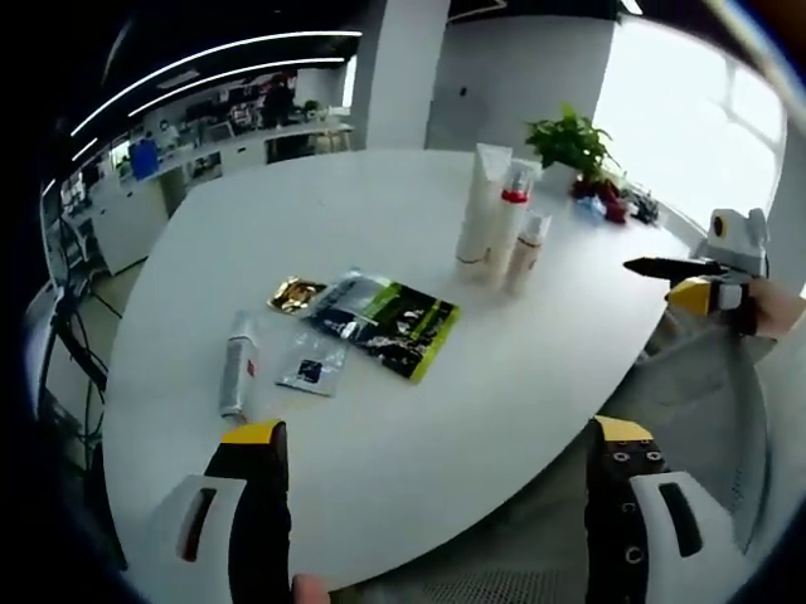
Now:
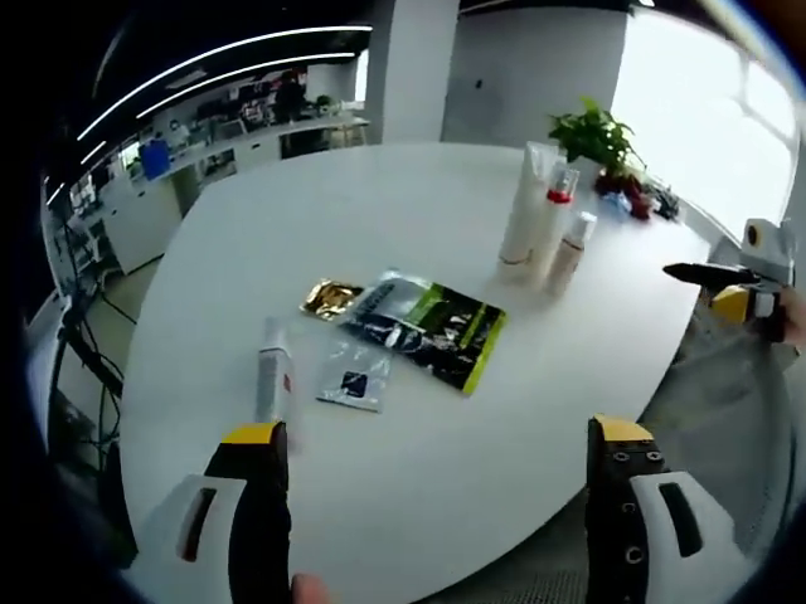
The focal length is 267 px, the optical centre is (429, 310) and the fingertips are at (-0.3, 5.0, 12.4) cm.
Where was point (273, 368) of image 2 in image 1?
[239, 354]
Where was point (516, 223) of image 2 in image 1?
[471, 223]
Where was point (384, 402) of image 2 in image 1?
[337, 387]
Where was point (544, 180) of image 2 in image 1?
[497, 180]
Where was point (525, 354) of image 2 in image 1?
[479, 348]
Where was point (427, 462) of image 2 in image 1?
[374, 445]
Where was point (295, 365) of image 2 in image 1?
[259, 353]
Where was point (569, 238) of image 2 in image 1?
[524, 236]
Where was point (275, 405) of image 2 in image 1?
[238, 388]
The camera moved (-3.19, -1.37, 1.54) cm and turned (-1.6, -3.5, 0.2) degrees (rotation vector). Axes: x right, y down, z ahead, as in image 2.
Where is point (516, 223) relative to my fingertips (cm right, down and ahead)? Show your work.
Match in image 1: (471, 223)
Lens distortion: too large to triangulate
Depth by eye: about 28.5 cm
Right of the camera: about 10.1 cm
Down from the camera: about -10.0 cm
From the fingertips = (right, down, depth) - fingertips = (10.1, -10.0, 28.5) - (-0.3, 5.0, 12.4) = (10.4, -15.0, 16.1) cm
Between the fingers? no
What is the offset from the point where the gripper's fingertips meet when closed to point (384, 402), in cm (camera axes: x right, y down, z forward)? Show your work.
Match in image 1: (337, 387)
Lens distortion: too large to triangulate
Depth by eye: about 21.6 cm
Right of the camera: about -3.8 cm
Down from the camera: about 7.8 cm
From the fingertips = (right, down, depth) - fingertips = (-3.8, 7.8, 21.6) - (-0.3, 5.0, 12.4) = (-3.5, 2.8, 9.2) cm
Between the fingers? no
